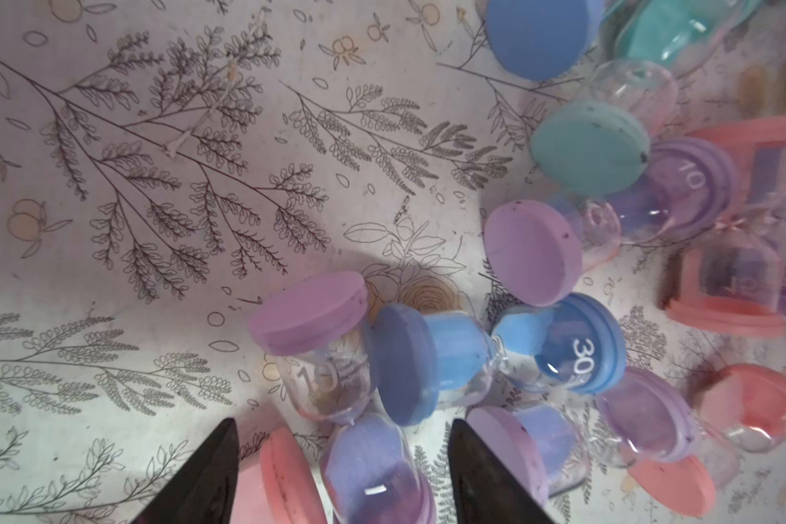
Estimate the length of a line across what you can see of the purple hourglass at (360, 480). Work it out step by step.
Actual size: about 3.7 cm
Opposite edges: (327, 492), (414, 463)
Size in pixels = sqrt((414 - 327)^2 + (492 - 463)^2) = 92 px
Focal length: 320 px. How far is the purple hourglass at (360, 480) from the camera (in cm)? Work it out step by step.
Depth = focal length * actual size / size in pixels = 320 * 3.7 / 92 = 12.9 cm
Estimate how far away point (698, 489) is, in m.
0.16
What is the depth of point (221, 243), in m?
0.12
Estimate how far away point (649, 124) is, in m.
0.13
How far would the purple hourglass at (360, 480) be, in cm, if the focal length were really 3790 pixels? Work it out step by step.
Depth = focal length * actual size / size in pixels = 3790 * 3.7 / 92 = 152.4 cm
